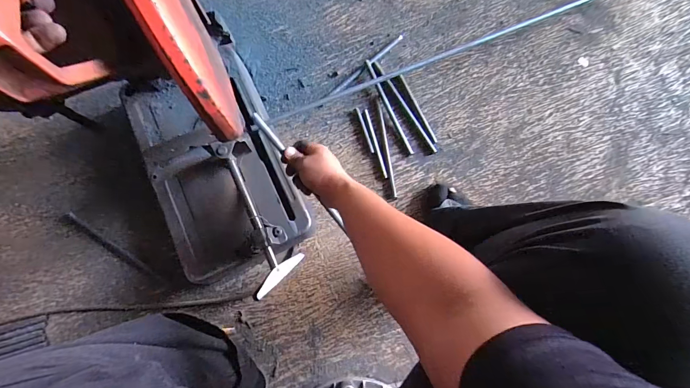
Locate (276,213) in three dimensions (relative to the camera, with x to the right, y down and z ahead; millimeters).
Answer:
(-130, 37, 617)

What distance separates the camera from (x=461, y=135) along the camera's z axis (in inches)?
28.76

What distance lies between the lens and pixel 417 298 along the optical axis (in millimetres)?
287

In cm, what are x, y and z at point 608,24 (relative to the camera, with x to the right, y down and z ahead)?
(64.8, -41.7, 79.0)

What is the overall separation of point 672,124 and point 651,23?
264 millimetres

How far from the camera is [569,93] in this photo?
753 millimetres

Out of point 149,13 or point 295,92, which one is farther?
point 295,92

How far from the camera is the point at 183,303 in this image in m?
0.643

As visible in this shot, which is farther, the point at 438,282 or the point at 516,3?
the point at 516,3

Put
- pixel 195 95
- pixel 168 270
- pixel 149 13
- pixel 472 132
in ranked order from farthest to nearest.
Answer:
pixel 472 132 → pixel 168 270 → pixel 195 95 → pixel 149 13

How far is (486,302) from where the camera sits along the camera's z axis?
24.5 cm

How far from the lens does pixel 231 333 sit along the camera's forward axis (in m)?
0.629

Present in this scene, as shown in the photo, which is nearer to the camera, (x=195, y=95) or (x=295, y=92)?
(x=195, y=95)

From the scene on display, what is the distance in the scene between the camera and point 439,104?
0.741m

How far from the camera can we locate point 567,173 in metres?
0.713

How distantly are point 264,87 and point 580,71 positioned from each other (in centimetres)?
74.6

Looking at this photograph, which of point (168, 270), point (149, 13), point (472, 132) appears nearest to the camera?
point (149, 13)

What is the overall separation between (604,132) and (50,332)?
4.036 feet

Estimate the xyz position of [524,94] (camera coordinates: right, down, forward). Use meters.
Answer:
(0.419, -0.232, 0.748)

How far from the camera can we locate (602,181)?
2.350ft

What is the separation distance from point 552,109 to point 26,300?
3.885 feet

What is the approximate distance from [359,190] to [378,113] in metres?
0.373

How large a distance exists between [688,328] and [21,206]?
102.5 centimetres
